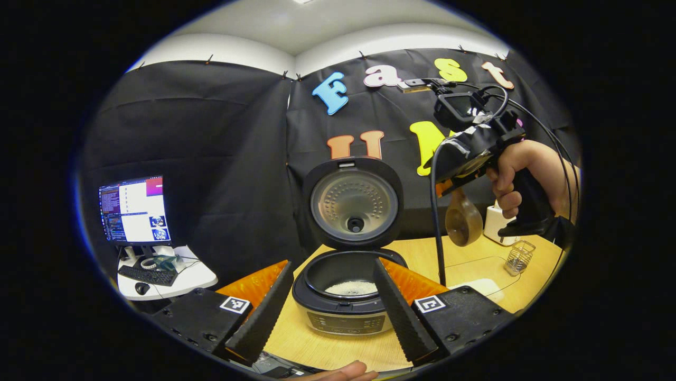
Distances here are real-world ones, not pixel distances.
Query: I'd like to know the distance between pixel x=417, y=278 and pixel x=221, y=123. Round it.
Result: 1.00 m
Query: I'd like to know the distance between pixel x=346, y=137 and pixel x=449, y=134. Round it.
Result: 0.52 m
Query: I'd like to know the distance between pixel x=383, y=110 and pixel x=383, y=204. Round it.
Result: 0.66 m
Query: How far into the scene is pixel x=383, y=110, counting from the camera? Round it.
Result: 0.74 m
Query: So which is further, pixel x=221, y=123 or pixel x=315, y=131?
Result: pixel x=315, y=131
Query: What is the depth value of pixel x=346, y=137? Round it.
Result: 0.82 m
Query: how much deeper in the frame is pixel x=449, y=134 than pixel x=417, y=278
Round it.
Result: 0.49 m
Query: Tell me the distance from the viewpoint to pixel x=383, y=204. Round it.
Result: 0.34 m
